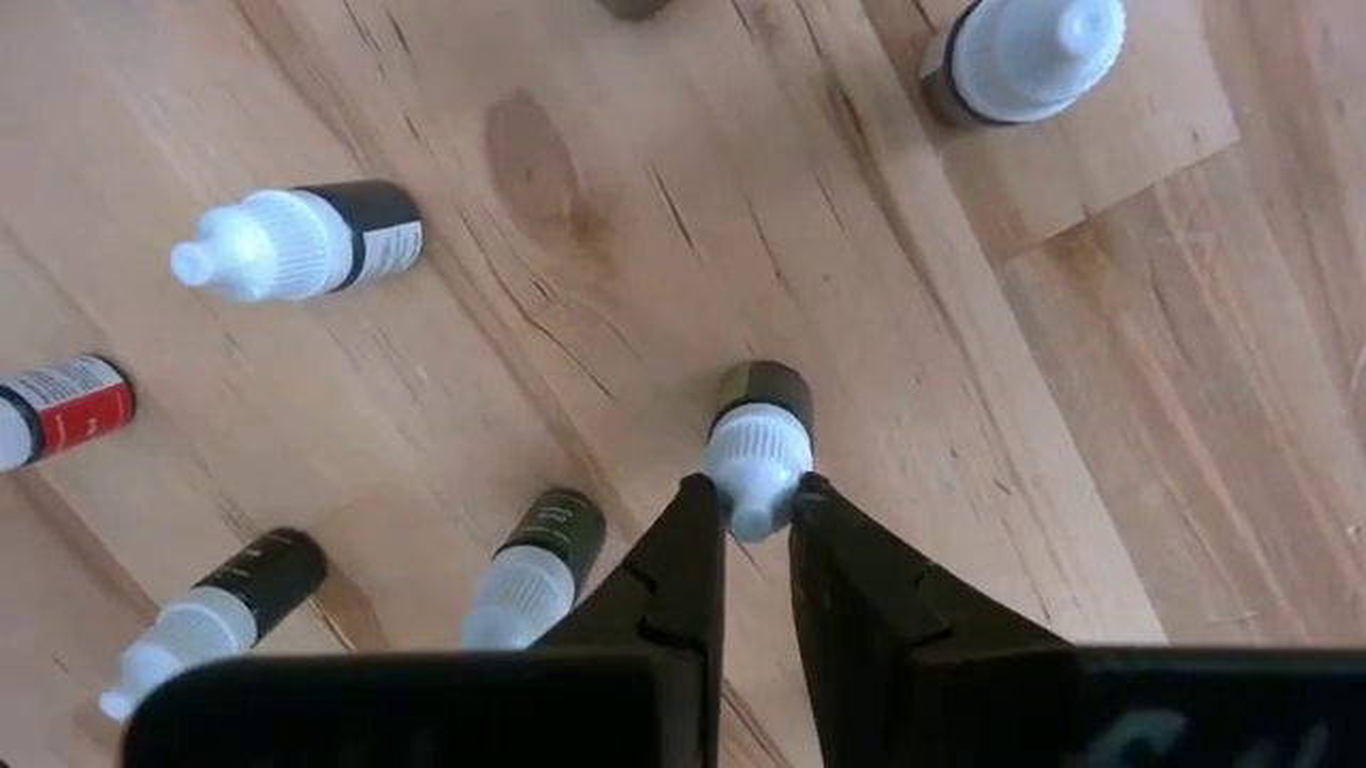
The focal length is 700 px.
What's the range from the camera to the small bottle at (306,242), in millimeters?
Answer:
Its depth is about 108 mm.
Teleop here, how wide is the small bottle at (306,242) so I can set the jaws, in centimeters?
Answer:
I'd estimate 1.8 cm.
